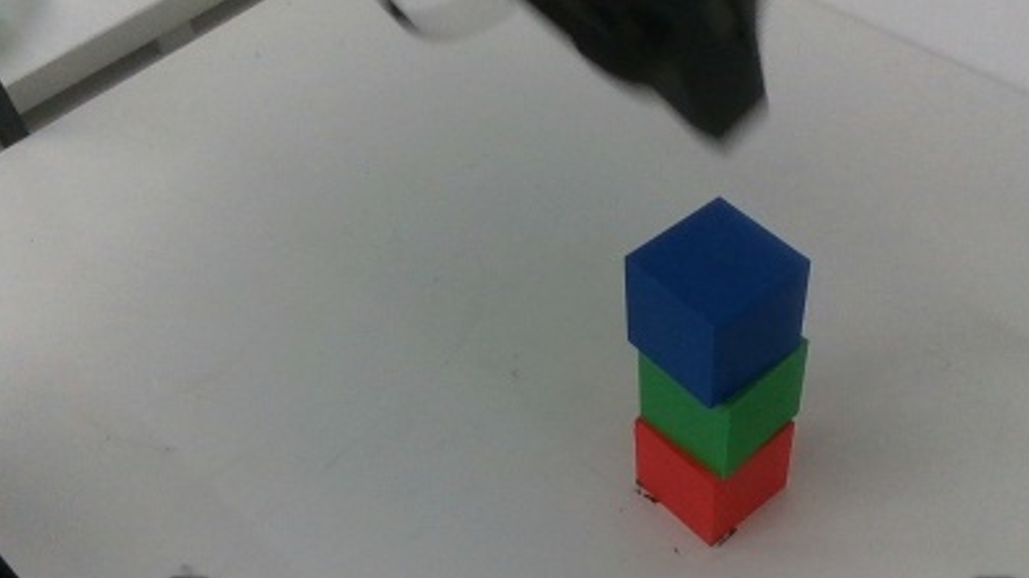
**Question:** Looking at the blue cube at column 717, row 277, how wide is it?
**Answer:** ~6.8 cm

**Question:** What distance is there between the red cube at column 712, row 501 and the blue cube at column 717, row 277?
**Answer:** ~11.9 cm

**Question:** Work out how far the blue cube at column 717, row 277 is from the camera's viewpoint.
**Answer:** ~42.8 cm

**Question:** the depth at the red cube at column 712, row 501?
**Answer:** ~50.4 cm

